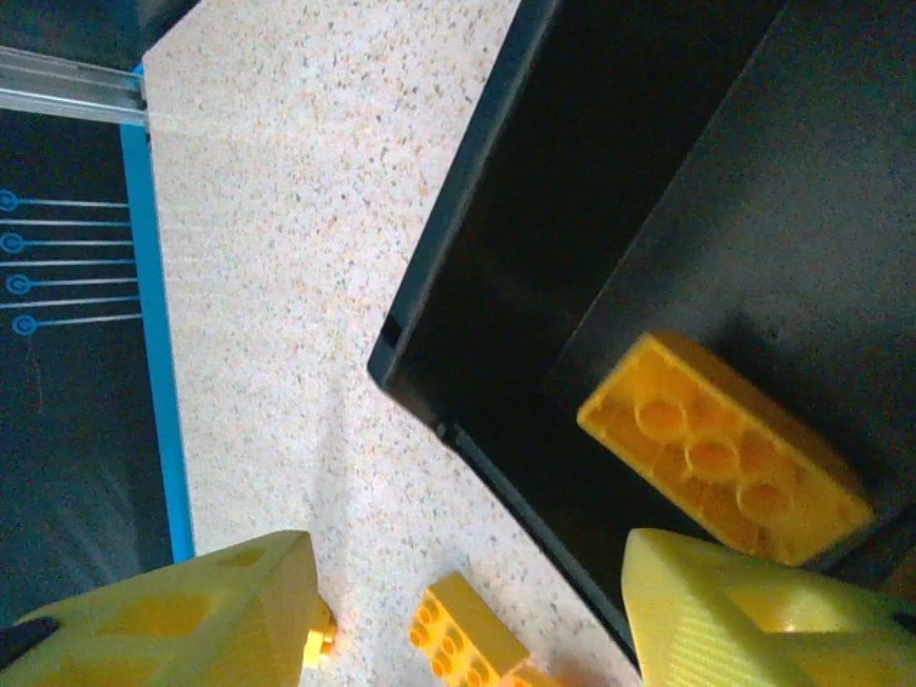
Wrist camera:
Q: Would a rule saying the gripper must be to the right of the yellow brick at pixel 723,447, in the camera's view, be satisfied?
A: no
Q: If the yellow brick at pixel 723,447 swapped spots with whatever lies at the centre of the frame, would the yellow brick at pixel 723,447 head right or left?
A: left
